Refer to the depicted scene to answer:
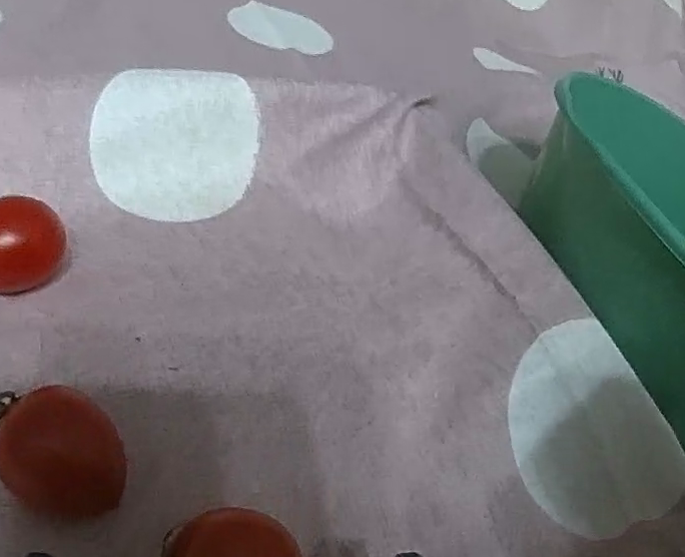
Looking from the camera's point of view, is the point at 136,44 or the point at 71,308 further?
the point at 136,44

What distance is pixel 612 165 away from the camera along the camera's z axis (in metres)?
0.19

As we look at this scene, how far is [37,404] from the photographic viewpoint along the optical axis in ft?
0.38

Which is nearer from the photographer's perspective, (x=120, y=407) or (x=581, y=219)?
(x=120, y=407)

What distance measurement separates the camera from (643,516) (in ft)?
0.53

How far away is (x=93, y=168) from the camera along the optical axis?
0.20 m

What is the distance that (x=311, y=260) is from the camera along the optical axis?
21.6 cm

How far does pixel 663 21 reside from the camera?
1.918 feet

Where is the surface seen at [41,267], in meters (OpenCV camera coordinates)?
(-0.083, -0.005, 0.158)

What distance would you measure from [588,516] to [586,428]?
2.7cm

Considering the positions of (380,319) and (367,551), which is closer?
(367,551)

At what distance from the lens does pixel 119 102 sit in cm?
20.5

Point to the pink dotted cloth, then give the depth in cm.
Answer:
(332, 341), 19.0 cm

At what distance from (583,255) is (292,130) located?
122 mm

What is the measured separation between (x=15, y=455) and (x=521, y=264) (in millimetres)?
173

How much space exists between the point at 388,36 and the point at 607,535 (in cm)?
36.0

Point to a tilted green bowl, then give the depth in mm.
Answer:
(583, 200), 207 mm

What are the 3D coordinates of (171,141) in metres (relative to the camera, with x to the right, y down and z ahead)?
(-0.060, -0.052, 0.217)

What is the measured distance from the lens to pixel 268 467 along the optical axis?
151 mm
